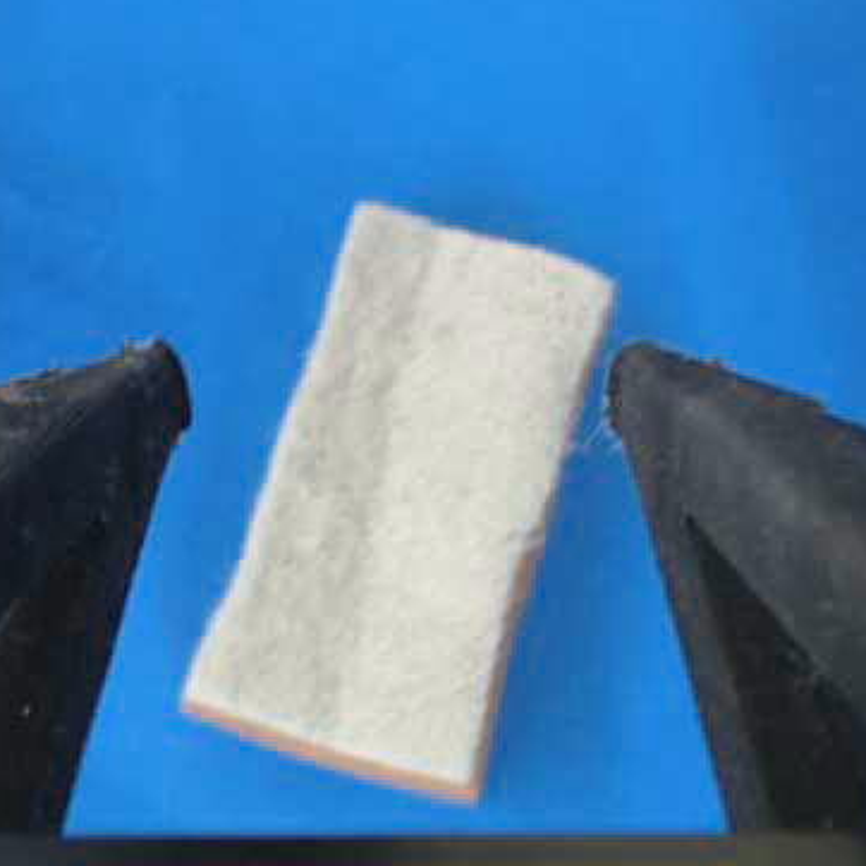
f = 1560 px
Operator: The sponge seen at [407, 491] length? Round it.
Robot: ~0.11 m
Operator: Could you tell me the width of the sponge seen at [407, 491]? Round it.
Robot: ~0.05 m
